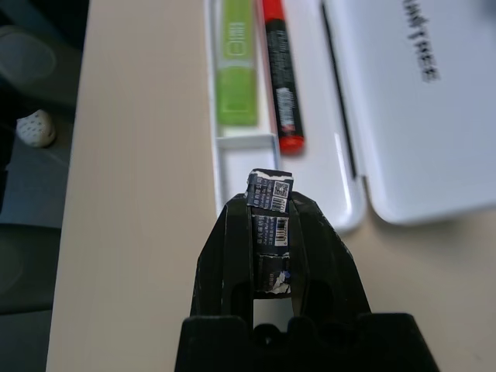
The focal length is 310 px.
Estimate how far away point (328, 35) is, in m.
0.22
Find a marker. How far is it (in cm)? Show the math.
Position in the image: (288, 119)
Opposite edges: (270, 78), (293, 75)
Size in pixels = sqrt((293 - 270)^2 + (78 - 75)^2) = 23 px
Physical size ≈ 1.5 cm
Depth = focal length * physical size / size in pixels = 310 * 1.5 / 23 = 20.2 cm
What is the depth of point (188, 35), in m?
0.22
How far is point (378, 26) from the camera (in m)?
0.19
